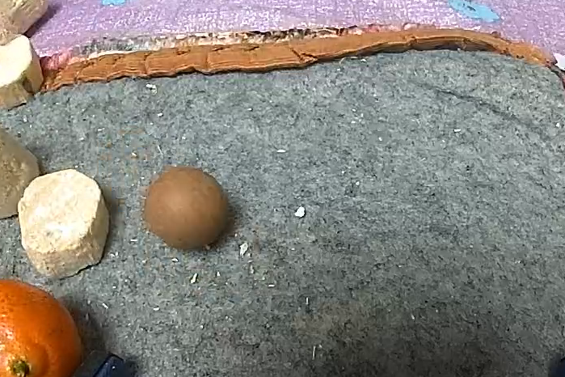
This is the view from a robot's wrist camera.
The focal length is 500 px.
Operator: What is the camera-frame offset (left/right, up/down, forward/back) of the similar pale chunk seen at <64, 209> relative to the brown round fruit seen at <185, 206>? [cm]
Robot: left: 3.6 / down: 0.1 / forward: 0.3
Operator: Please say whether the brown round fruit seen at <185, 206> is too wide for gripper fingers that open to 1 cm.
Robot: yes
